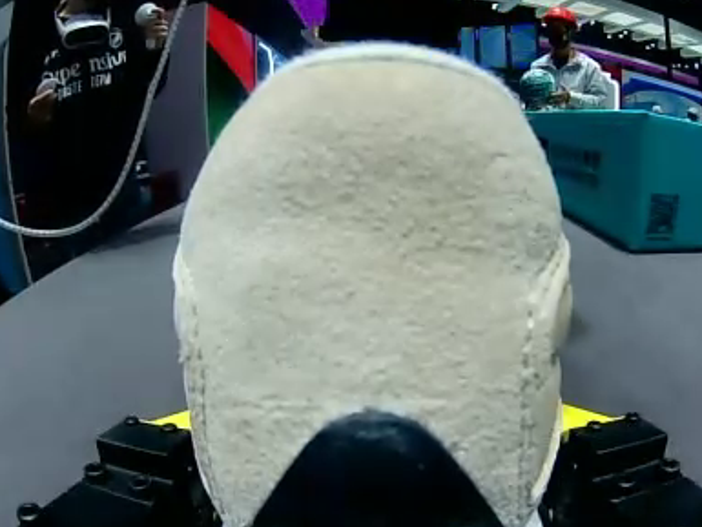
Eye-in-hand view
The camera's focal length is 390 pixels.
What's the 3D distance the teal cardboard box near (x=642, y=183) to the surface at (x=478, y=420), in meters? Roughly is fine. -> 0.36 meters
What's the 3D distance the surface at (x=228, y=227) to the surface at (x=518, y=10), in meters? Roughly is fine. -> 7.17 meters
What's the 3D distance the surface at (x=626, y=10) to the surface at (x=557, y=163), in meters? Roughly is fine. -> 7.16 meters
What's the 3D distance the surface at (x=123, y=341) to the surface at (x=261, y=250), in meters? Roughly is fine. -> 0.21 meters
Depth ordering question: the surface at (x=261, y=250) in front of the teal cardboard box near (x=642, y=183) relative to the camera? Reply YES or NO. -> YES
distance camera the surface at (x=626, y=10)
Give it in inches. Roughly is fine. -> 168 inches
